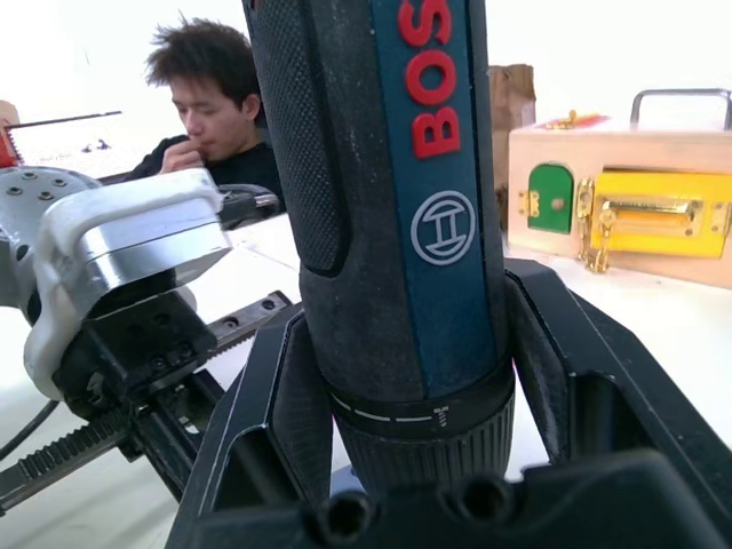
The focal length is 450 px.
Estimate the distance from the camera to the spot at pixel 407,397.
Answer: 7.3 cm
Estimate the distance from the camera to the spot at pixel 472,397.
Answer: 7.6 cm
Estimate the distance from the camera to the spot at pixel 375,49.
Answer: 5.7 cm
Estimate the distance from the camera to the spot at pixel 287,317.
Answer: 8.6 cm
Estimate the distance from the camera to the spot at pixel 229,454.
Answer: 6.0 cm
